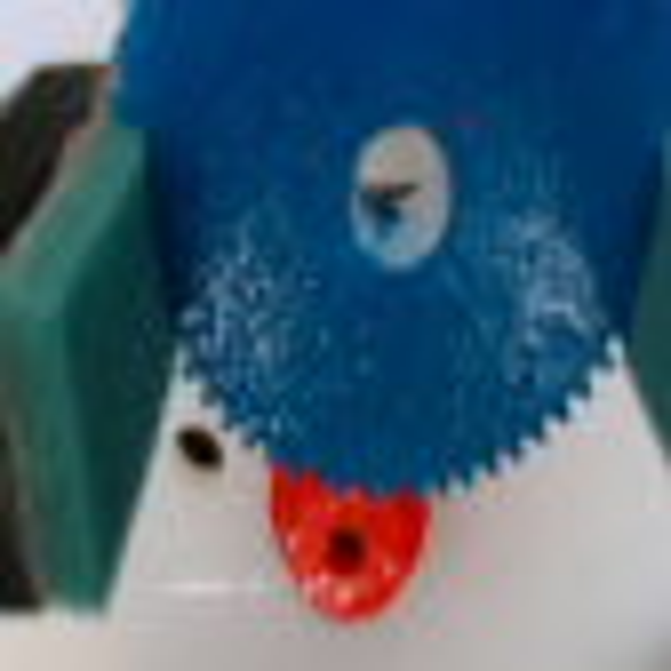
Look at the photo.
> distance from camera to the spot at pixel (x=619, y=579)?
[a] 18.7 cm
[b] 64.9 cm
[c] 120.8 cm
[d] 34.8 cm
d
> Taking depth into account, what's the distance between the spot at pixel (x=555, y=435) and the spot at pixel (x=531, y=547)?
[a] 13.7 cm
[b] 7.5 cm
b
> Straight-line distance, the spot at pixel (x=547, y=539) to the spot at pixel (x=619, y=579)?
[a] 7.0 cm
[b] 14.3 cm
a
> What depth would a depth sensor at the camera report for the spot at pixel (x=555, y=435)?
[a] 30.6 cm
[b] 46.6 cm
a
